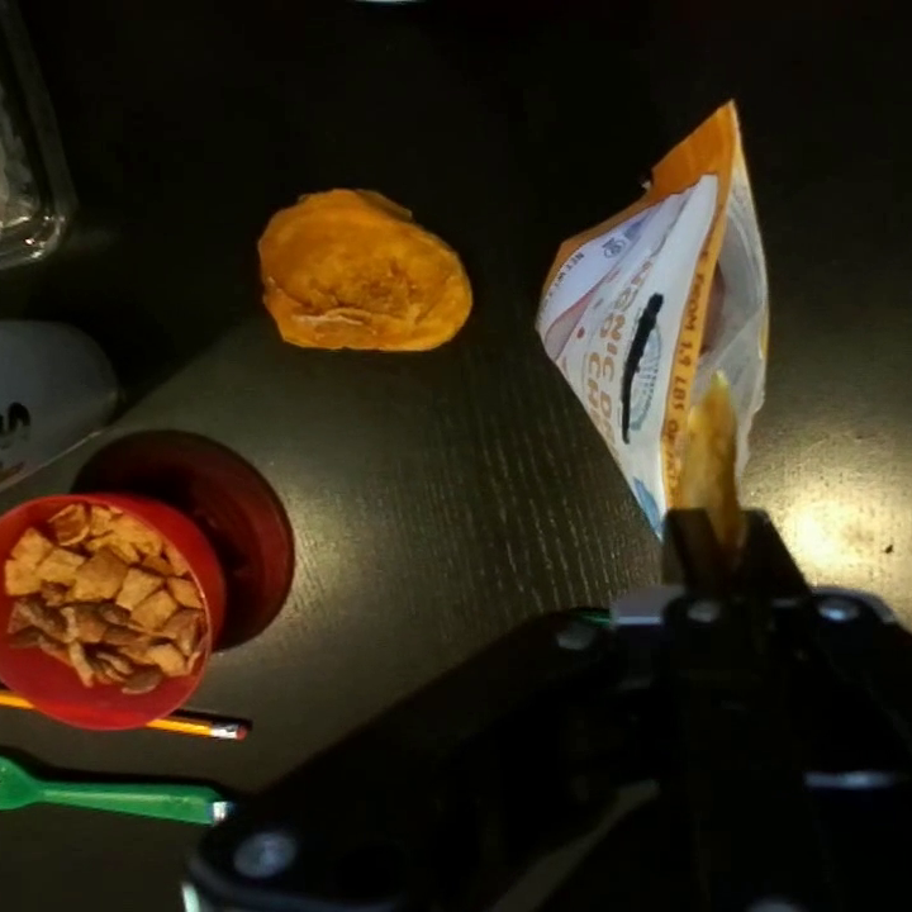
Width across the yellow-orange dried slice located at (365, 283), please. In meters, please.
approximately 0.095 meters

how far is the small bowl located at (89, 707) from the yellow-orange dried slice located at (365, 283) in real life
In meters, please.
approximately 0.256 meters

